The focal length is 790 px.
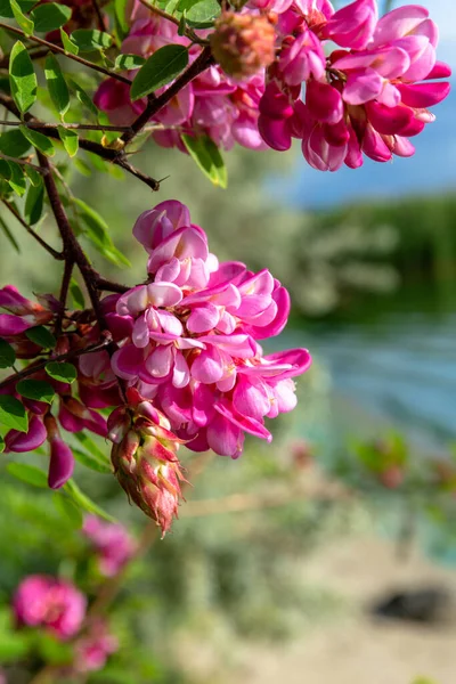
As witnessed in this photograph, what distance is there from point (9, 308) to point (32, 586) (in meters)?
0.86

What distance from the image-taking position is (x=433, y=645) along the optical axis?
120 inches

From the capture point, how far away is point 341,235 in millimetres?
4445

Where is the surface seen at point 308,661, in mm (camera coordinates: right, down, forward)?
(278, 1104, 2715)

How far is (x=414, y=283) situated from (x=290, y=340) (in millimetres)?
2692

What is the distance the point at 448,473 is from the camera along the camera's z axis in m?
1.56

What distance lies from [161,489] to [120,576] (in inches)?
34.0

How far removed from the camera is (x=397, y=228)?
9.49 metres

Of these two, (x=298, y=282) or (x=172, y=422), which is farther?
(x=298, y=282)

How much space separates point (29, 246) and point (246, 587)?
1.12 meters

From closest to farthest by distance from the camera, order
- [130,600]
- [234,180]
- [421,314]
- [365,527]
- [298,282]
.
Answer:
[130,600], [365,527], [234,180], [298,282], [421,314]

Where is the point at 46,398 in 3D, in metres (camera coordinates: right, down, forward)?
(-0.06, 0.02, 0.24)

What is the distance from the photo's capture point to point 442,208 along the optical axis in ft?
32.5

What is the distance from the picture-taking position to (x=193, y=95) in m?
0.28

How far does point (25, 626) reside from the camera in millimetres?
1017

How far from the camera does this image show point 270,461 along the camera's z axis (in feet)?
6.09

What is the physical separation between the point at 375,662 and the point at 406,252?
7397 mm

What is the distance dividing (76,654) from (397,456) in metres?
0.72

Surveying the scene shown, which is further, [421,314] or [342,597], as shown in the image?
[421,314]

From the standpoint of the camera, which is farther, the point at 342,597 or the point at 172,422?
the point at 342,597

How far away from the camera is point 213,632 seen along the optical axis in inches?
80.1

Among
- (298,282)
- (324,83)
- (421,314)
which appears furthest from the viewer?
(421,314)

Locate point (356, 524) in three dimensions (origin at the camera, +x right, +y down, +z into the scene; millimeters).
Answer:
(326, 466, 2000)
